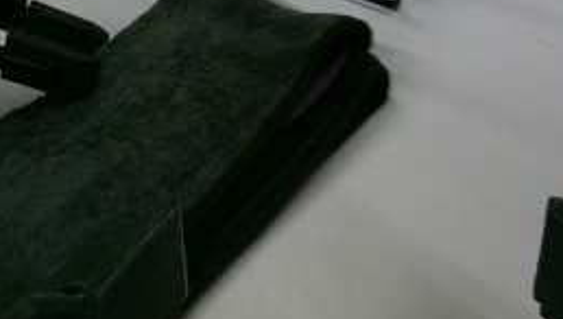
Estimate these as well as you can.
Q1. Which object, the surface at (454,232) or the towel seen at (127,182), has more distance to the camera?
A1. the towel seen at (127,182)

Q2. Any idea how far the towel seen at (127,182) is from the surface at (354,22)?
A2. roughly 4 inches

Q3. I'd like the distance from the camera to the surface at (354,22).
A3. roughly 8 inches

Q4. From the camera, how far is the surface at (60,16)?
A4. roughly 10 inches

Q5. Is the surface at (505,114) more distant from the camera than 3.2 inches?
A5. yes

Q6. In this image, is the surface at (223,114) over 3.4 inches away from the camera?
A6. yes

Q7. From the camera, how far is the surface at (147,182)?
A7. roughly 7 inches

